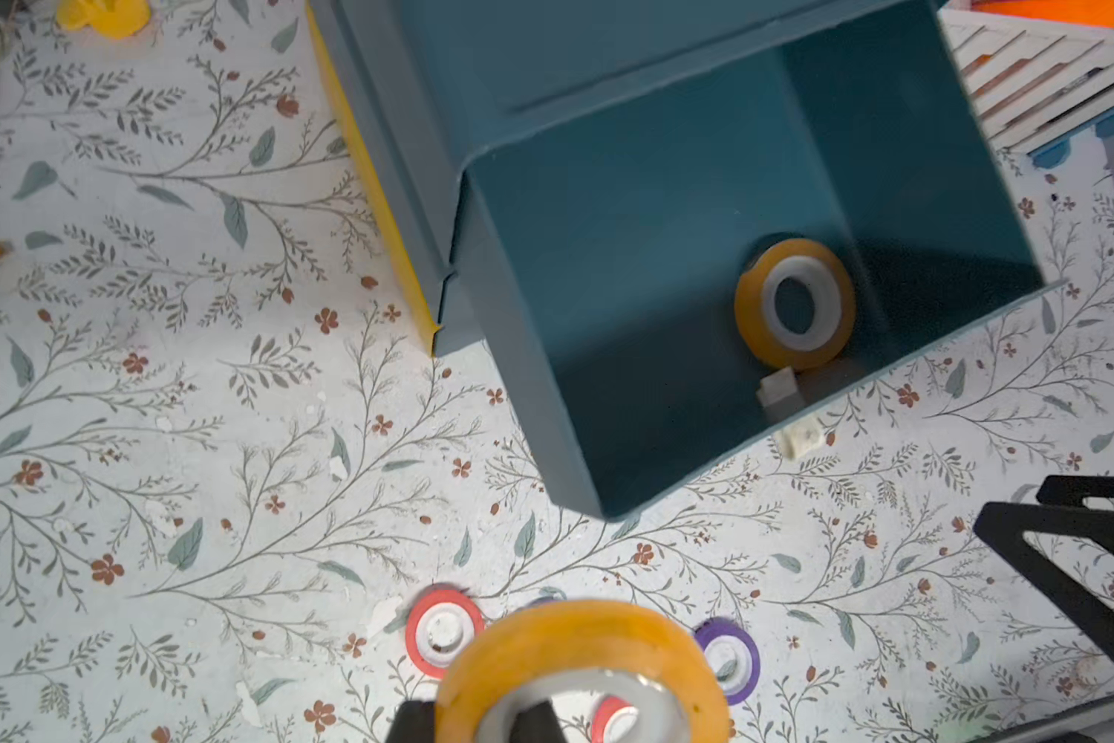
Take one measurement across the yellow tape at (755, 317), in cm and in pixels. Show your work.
Physical span ≈ 5.7 cm
Opposite edges: (740, 333), (849, 278)
Span in pixels = √((849 - 740)² + (333 - 278)²) = 122 px
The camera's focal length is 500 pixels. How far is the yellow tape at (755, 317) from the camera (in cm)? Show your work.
Distance = focal length × physical span / span in pixels = 500 × 5.7 / 122 = 23.4 cm
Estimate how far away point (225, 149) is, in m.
0.349
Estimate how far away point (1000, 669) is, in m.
0.390
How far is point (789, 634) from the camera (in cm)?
37.0
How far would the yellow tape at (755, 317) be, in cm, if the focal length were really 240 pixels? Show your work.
Distance = focal length × physical span / span in pixels = 240 × 5.7 / 122 = 11.2 cm
